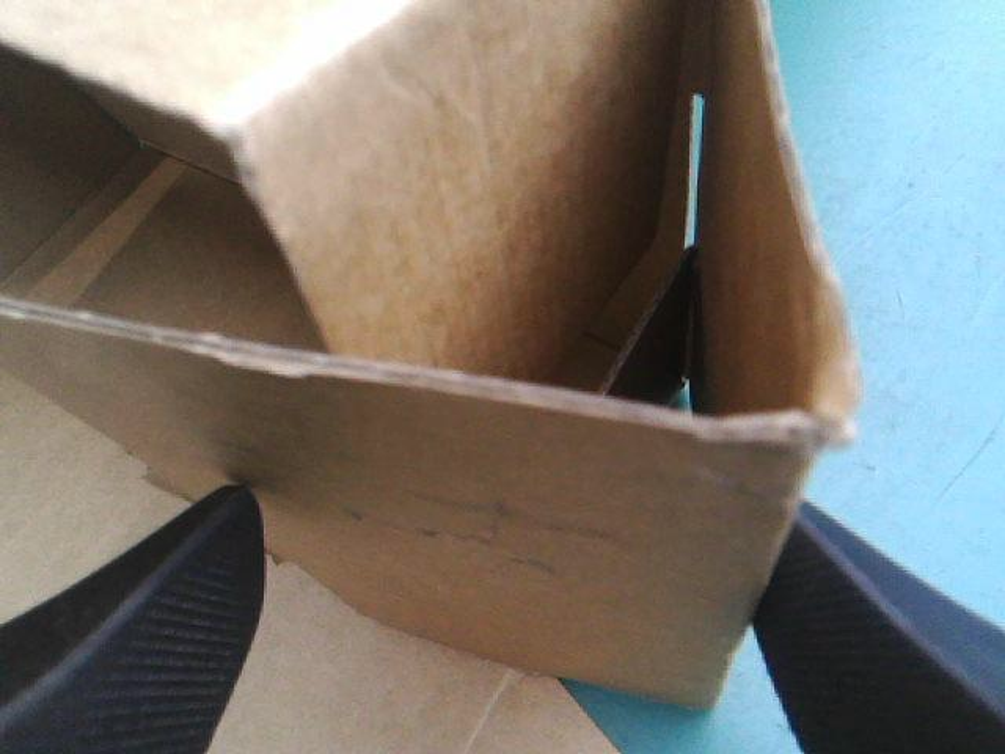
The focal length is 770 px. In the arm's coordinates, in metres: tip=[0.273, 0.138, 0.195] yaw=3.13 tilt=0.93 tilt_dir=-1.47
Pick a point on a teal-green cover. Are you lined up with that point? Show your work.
Teal-green cover: at (927, 189)
Where the gripper would land if lowered vertically: (508, 544)
Error right in the picture: about 0.142 m
Error up in the picture: about 0.168 m
Picture right, in the arm's axes = (cos(yaw), sin(yaw)) = (cos(3.13), sin(3.13)) = (-1.000, 0.012)
Picture up, in the arm's axes = (-sin(yaw), cos(yaw)) = (-0.012, -1.000)
Move = error right * picture right + error up * picture up = 0.142 * (-1.000, 0.012) + 0.168 * (-0.012, -1.000) = (-0.144, -0.166) m
Target = tip + move = (0.273, 0.138) + (-0.144, -0.166) = (0.129, -0.028) m
Distance to move = sqrt((-0.144)^2 + (-0.166)^2) = 0.220 m
Lined up (within 0.02 m)? 0.220 >= 0.02, so no
